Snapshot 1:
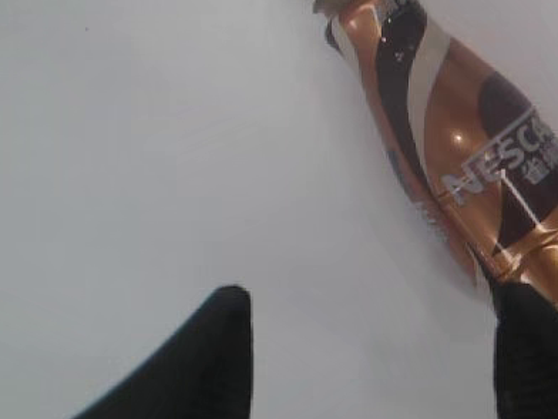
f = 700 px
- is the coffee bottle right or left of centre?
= right
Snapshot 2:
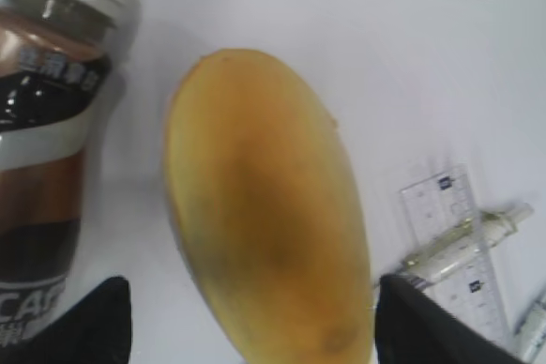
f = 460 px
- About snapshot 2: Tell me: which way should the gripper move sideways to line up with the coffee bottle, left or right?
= left
